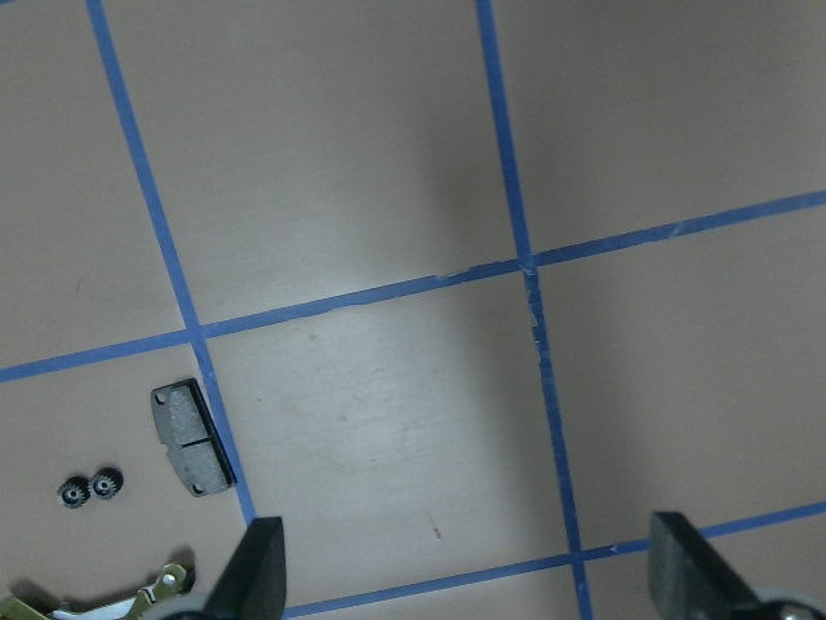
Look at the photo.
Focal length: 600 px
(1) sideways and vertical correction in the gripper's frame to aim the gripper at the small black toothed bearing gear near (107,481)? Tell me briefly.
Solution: Go 24.4 cm to the left and 10.0 cm down.
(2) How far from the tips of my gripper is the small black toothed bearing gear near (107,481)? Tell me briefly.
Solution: It measures 37.9 cm.
